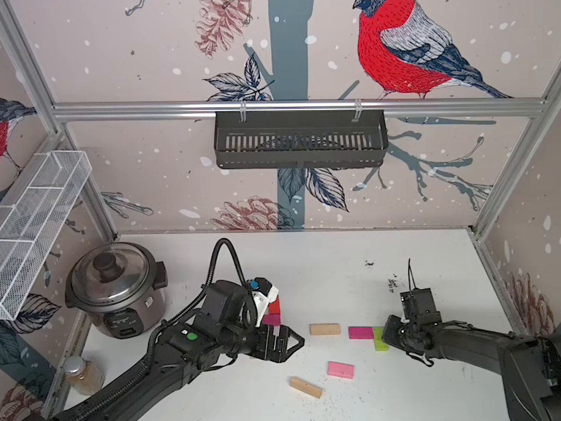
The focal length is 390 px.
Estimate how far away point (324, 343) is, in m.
0.984
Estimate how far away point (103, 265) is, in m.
0.875
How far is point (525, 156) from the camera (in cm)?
103.4
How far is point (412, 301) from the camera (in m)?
0.803
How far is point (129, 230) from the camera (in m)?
1.274
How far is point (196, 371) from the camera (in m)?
0.584
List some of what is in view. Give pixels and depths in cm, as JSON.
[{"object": "slanted wood block", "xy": [298, 384], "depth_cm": 90.6}]
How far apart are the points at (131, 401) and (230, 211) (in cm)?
81.9
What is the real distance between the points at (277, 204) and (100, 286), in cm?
56.8
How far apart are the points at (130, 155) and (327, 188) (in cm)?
57.3
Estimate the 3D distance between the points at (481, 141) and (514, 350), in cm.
73.8
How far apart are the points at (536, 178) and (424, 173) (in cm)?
27.4
